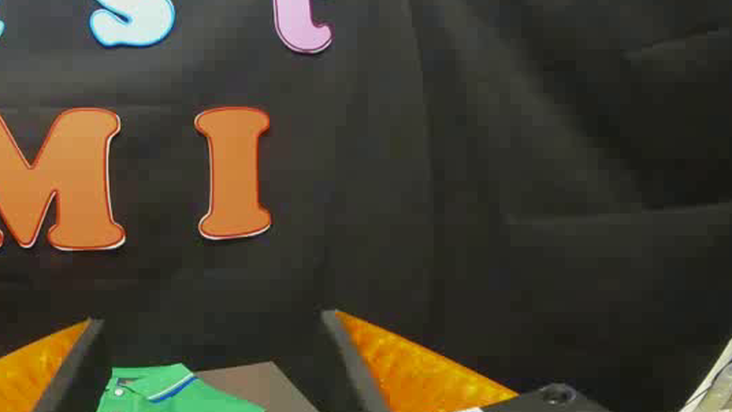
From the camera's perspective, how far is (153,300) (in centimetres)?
87.7

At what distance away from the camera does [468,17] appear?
1088 mm

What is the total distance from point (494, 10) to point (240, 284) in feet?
3.298

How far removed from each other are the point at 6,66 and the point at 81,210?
16.17 inches

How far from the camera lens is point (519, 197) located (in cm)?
104.5

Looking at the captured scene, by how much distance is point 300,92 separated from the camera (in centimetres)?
105.3

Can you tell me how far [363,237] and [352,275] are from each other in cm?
11.7

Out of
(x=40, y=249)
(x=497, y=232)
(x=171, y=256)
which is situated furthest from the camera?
(x=497, y=232)

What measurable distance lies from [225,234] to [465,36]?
2.813ft

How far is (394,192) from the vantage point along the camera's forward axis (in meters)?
1.208

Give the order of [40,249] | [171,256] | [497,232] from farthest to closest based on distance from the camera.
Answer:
[497,232] > [171,256] > [40,249]

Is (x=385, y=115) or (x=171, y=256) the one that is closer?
(x=171, y=256)

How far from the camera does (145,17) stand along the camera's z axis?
831 millimetres

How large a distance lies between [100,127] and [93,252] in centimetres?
31.2

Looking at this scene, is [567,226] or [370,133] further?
[370,133]

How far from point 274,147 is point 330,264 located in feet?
1.206

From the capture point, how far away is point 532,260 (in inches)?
39.88

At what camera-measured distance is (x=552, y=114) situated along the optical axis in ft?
3.134

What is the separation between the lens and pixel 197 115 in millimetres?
911

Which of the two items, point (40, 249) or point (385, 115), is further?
point (385, 115)

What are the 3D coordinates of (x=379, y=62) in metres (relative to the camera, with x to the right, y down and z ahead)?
(0.054, -0.451, 1.181)

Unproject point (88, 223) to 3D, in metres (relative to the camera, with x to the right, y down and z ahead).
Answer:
(-0.564, 0.061, 0.785)

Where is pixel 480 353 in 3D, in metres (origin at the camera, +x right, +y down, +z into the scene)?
(0.342, 0.460, 1.110)
